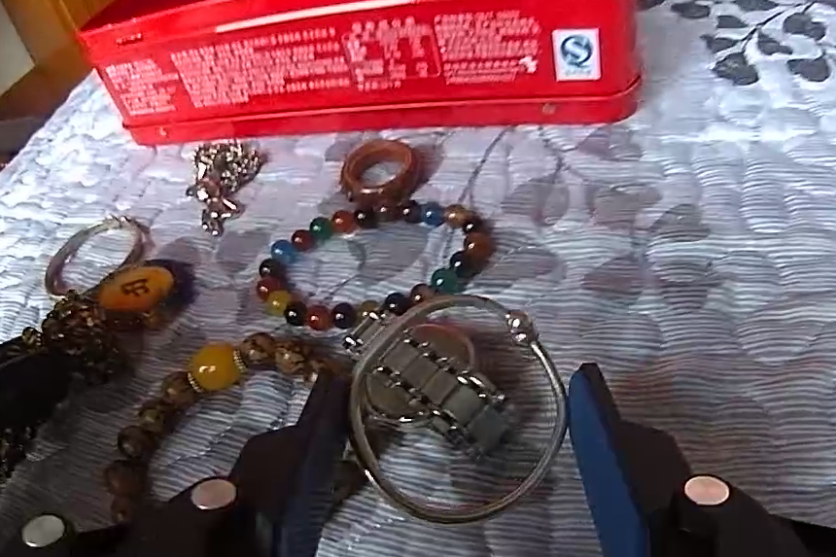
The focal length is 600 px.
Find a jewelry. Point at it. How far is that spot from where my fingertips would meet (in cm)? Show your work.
Where the fingertips would meet: at (463, 390), depth: about 12.9 cm
Jewelry: at (466, 262), depth: about 17.9 cm
Forward = object depth - fingertip depth = 17.9 - 12.9 = 5.0 cm
Right of the fingertips: about 0.1 cm
Down from the fingertips: about -2.5 cm
Total distance = sqrt(forward^2 + right^2 + down^2) = sqrt(5.0^2 + 0.1^2 + (-2.5)^2) = 5.6 cm
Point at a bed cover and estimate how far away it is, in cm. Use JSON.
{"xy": [827, 262], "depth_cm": 15.5}
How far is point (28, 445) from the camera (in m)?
0.156
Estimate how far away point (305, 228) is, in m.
0.201
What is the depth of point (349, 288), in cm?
18.6
